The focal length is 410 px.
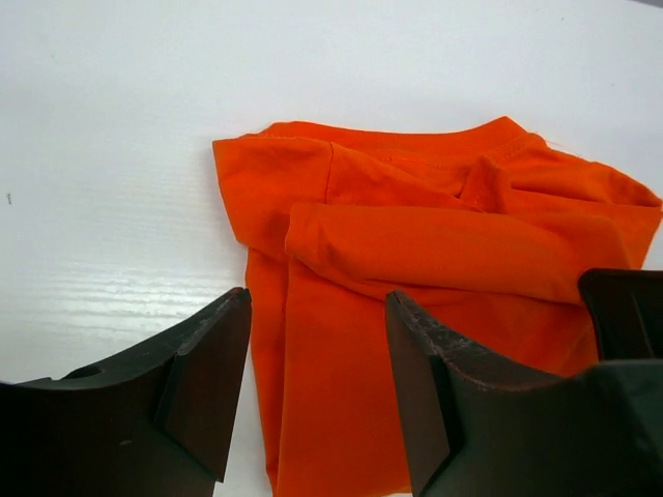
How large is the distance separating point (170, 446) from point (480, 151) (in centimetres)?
27.3

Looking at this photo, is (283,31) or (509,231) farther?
(283,31)

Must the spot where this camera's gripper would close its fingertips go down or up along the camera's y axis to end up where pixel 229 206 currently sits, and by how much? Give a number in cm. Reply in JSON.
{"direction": "up", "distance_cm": 4.3}

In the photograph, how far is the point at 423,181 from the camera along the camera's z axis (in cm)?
26.3

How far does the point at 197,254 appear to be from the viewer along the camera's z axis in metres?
0.238

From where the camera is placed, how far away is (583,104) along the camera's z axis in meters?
0.319

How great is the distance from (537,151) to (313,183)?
0.560 feet

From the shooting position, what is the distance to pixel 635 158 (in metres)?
0.319

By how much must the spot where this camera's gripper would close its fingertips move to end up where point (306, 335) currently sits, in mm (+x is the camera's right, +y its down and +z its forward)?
(-9, 27, 67)

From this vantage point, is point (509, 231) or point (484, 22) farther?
point (484, 22)

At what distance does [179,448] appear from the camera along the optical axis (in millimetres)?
82

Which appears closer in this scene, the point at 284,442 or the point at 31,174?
the point at 284,442

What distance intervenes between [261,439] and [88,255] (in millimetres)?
142

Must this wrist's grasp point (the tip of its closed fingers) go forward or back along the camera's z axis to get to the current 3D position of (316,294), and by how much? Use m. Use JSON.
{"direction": "forward", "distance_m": 0.072}

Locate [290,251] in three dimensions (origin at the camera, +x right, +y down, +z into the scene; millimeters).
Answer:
(-23, -2, 209)

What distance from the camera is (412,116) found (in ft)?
0.934

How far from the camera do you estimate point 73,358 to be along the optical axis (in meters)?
0.215

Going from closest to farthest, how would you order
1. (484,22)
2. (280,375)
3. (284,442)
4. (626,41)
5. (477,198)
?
(284,442), (280,375), (477,198), (484,22), (626,41)

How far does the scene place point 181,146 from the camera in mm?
248

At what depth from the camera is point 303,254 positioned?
20.7cm

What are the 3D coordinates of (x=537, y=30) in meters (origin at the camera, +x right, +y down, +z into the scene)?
(0.164, -0.181, 0.323)

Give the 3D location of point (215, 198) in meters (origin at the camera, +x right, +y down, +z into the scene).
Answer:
(-0.072, -0.034, 0.246)

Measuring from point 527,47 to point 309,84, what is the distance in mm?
183

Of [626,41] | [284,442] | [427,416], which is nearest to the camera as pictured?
[427,416]

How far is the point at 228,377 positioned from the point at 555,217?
0.706ft

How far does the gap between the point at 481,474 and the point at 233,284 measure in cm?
19.5

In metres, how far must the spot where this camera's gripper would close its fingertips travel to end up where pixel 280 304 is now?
0.082
